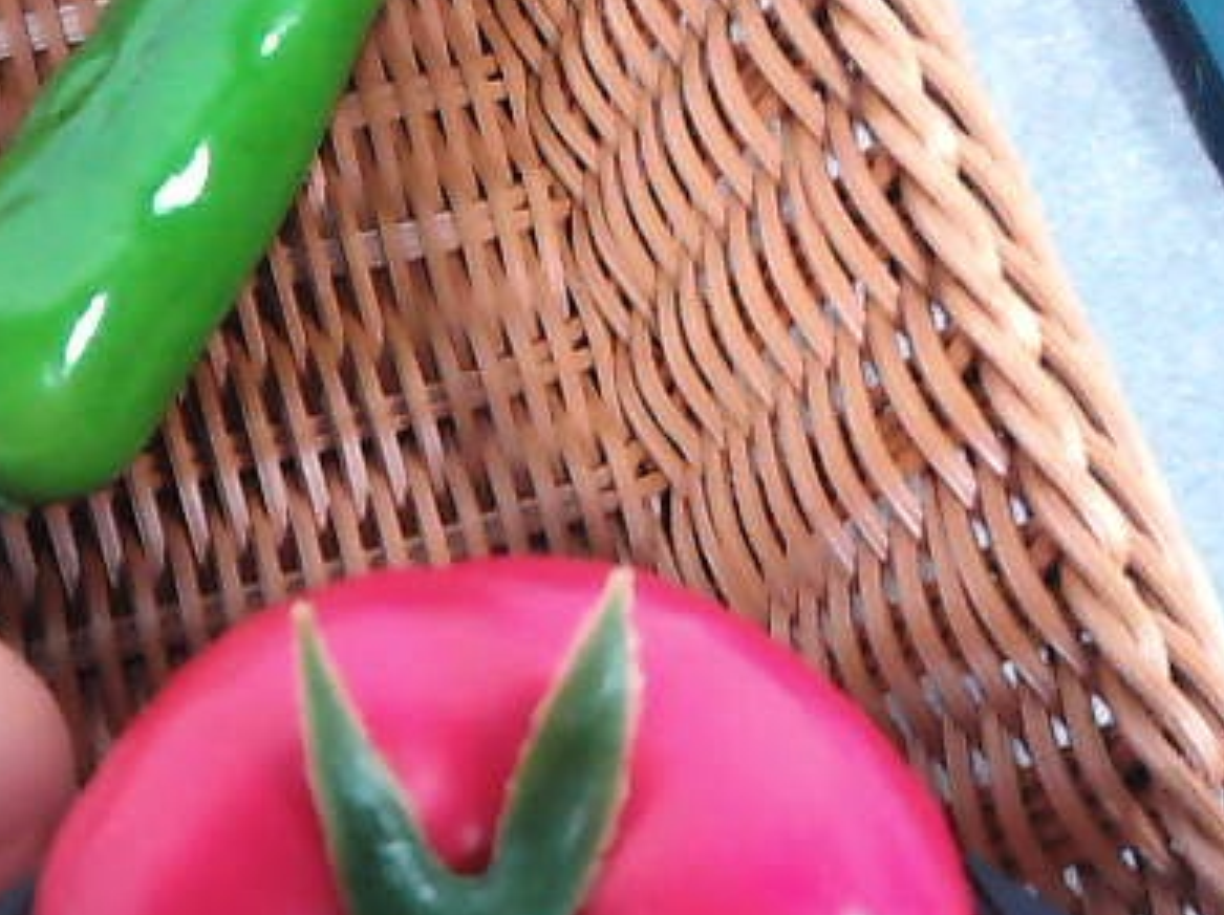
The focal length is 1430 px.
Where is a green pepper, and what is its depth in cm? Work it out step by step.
Location: (158, 158)
Edge pixels: (20, 129), (249, 272)
Size in the image = sqrt((249 - 20)^2 + (272 - 129)^2) = 270 px
True size ≈ 3.0 cm
Distance = focal length * true size / size in the image = 1430 * 3.0 / 270 = 15.9 cm
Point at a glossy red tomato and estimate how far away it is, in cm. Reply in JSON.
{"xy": [505, 850], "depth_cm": 10.5}
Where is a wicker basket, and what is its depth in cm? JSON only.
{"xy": [803, 281], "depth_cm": 15.7}
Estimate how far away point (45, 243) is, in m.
0.161
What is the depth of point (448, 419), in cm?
19.3
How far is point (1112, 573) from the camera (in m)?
0.130
